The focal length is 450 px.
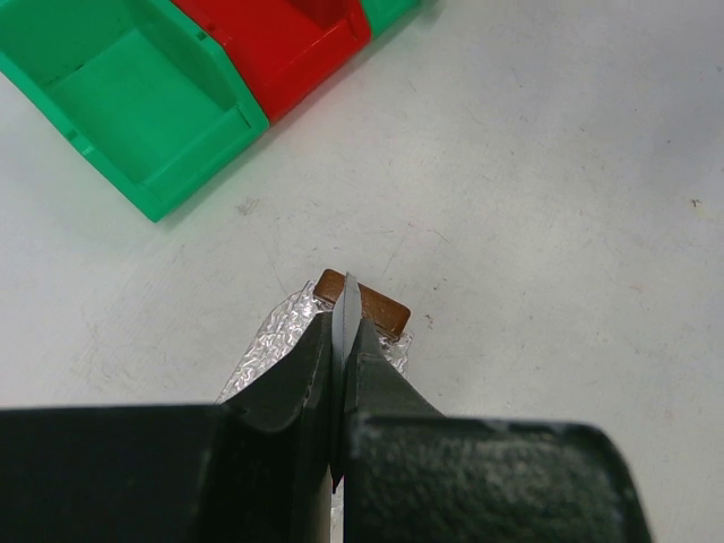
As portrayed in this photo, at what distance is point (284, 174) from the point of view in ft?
1.231

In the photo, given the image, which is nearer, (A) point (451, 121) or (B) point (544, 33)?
(A) point (451, 121)

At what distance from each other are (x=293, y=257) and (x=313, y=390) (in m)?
0.278

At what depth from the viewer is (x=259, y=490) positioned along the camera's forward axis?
0.048 metres

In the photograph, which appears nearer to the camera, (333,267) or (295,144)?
(333,267)

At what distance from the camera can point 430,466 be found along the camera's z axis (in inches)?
1.22

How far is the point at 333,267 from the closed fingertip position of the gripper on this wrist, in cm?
21.0

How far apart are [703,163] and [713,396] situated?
206 mm

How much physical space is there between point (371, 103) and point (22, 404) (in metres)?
0.365

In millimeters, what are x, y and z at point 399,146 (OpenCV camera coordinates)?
(35, -113, 387)

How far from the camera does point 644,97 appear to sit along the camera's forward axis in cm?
41.2

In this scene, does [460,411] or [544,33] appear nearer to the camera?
[460,411]

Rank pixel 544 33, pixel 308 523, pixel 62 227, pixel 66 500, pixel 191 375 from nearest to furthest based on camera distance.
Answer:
pixel 66 500
pixel 308 523
pixel 191 375
pixel 62 227
pixel 544 33

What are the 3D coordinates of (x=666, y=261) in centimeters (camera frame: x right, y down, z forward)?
(26.0, -1.2, 37.3)

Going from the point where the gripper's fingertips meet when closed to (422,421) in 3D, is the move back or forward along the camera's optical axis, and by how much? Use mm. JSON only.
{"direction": "back", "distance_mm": 116}

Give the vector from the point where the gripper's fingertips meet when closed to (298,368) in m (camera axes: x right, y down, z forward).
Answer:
(-0.008, 0.003, -0.052)

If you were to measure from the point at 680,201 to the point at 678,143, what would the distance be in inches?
2.31

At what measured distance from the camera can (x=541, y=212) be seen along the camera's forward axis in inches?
14.90

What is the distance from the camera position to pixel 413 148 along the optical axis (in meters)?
0.387

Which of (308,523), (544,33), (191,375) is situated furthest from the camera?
(544,33)

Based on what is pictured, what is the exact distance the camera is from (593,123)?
0.402 metres

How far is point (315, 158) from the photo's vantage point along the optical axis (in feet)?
1.247

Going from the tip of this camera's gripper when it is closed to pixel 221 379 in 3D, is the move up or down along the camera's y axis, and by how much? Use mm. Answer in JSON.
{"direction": "down", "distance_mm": 60}

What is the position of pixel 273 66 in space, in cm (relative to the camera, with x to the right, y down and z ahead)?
(-7.7, -18.8, 39.5)

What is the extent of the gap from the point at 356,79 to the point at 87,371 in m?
0.328

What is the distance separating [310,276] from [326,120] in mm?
142

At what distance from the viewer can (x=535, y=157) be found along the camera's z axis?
0.391m
